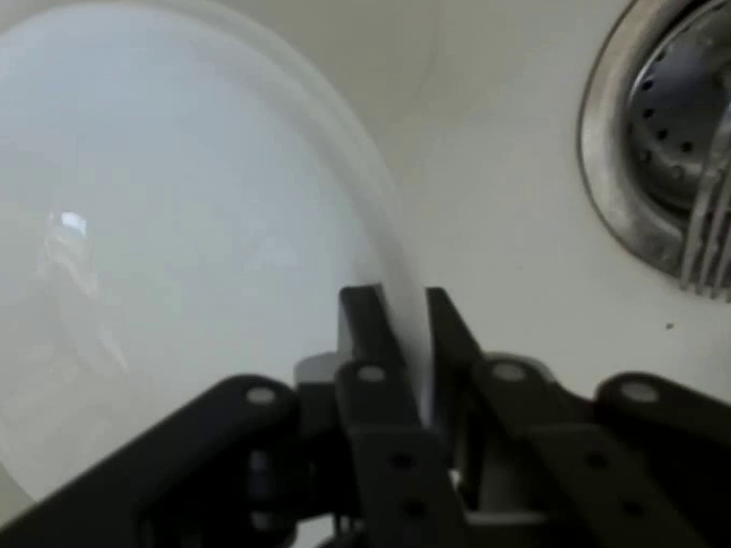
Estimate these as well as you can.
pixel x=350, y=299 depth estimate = 16.3 centimeters
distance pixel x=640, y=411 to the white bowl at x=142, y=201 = 12.2 centimeters
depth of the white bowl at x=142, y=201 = 18.9 centimeters
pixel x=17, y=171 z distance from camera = 18.4 centimeters
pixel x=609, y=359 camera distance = 25.7 centimeters
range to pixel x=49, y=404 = 20.8 centimeters
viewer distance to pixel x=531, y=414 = 11.8 centimeters
